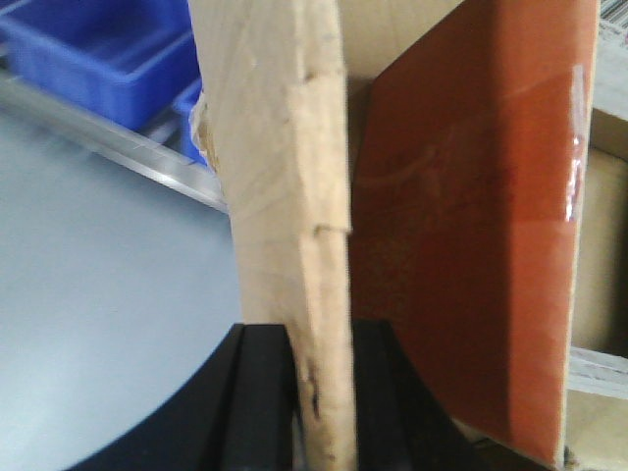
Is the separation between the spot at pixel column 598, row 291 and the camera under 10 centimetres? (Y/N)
N

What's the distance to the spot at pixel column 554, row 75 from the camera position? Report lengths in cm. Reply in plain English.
The spot at pixel column 554, row 75 appears at a camera distance of 12.9 centimetres.

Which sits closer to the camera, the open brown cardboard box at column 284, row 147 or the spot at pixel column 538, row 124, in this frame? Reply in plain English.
Depth-wise, of the open brown cardboard box at column 284, row 147 and the spot at pixel column 538, row 124, the nearer is the open brown cardboard box at column 284, row 147.

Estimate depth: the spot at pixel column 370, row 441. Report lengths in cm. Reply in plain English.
The z-distance from the camera to the spot at pixel column 370, row 441 is 7.0 centimetres.

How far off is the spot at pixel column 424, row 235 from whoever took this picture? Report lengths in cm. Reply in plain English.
The camera sees the spot at pixel column 424, row 235 at a depth of 19.2 centimetres.

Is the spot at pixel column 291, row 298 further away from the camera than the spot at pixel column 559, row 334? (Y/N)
N

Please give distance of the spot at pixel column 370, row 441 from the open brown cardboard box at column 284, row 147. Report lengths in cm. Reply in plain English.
The spot at pixel column 370, row 441 and the open brown cardboard box at column 284, row 147 are 5.0 centimetres apart.

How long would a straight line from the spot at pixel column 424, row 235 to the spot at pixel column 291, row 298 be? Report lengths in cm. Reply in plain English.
A straight line from the spot at pixel column 424, row 235 to the spot at pixel column 291, row 298 would be 11.1 centimetres long.

